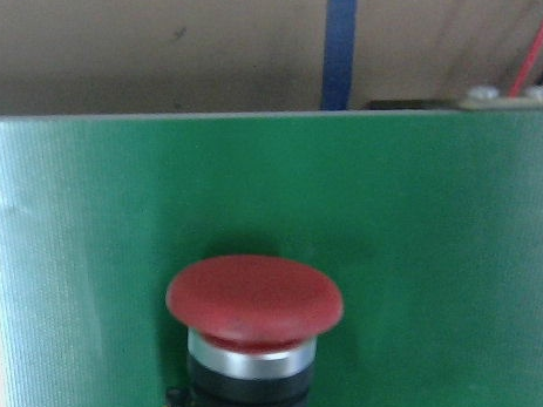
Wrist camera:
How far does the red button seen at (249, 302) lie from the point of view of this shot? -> 12.6 cm.
